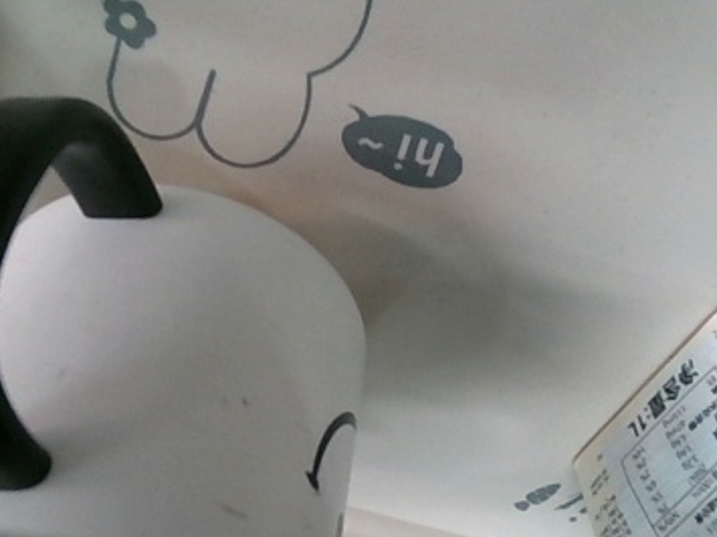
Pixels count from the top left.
Input: which of pixel x=281, y=370 and pixel x=138, y=453 does the camera see from farther away
Output: pixel x=281, y=370
Input: How far is pixel x=685, y=315 from where the picture was taken (metres)?
Output: 0.20 m
Input: How far off is pixel x=186, y=243 from whoever took this picture (metres)?
Output: 0.14 m
Input: Guess how far pixel x=677, y=289 is from the lens. Use metres.
Output: 0.20 m
Input: From the camera, how far is pixel x=564, y=67 (metres)?
Output: 0.16 m
